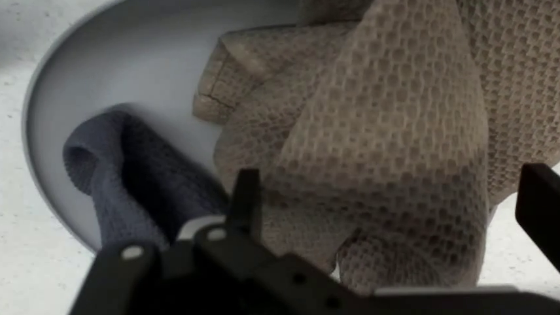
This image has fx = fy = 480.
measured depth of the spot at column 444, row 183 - 16 centimeters
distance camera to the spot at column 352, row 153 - 15 centimeters
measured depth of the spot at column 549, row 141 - 22 centimeters
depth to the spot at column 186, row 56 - 23 centimeters
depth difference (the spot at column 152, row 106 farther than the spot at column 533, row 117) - 4 centimeters
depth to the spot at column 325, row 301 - 8 centimeters
